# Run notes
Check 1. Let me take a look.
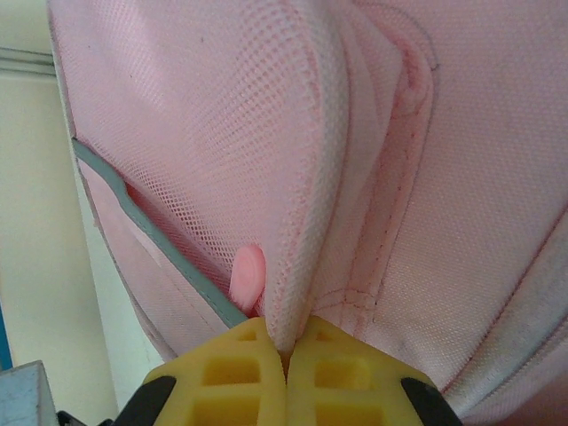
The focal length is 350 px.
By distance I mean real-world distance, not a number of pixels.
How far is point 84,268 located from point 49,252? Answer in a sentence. It's about 2.5 inches.
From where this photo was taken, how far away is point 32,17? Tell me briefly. 20.1 inches, roughly.
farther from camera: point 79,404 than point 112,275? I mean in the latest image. Yes
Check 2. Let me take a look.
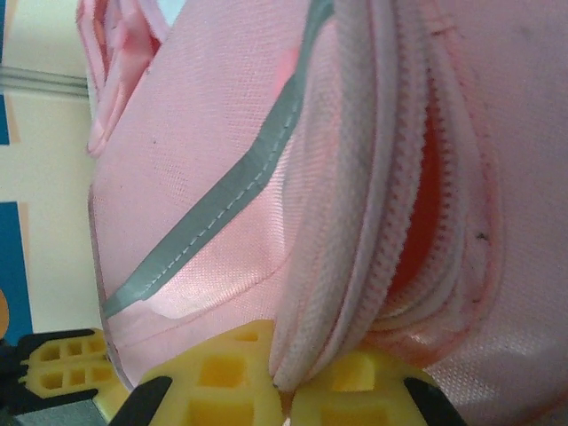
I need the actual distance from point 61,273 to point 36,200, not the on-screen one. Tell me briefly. Around 5.9 inches.
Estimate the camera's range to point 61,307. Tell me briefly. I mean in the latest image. 26.5 inches.
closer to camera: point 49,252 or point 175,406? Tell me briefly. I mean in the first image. Point 175,406, it seems.
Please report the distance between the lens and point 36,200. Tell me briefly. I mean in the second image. Around 26.3 inches.
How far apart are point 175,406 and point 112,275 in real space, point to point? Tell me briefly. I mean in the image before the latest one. Straight line: 20.5 inches.
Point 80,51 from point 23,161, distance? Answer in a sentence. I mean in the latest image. It's about 9.3 inches.
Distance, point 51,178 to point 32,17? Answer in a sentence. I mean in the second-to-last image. They're about 10.3 inches apart.
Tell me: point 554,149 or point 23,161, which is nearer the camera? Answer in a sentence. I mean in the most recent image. That would be point 554,149.
